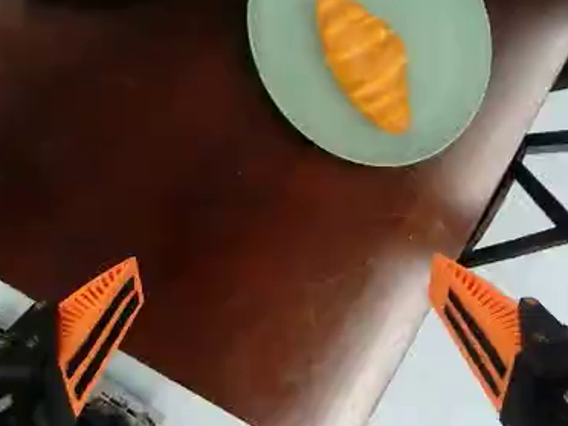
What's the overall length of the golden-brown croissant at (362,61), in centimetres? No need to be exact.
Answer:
Roughly 11 cm at its longest.
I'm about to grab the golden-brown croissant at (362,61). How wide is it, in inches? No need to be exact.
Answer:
About 3 in.
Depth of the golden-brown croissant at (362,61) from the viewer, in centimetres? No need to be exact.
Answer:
The camera is 31 cm from the golden-brown croissant at (362,61).
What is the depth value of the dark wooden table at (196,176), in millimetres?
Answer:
Maybe 311 mm.
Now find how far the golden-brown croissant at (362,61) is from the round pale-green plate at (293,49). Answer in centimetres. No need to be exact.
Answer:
Best guess: 6 cm.
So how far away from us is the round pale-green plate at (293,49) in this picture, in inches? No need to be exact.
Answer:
13 in, roughly.
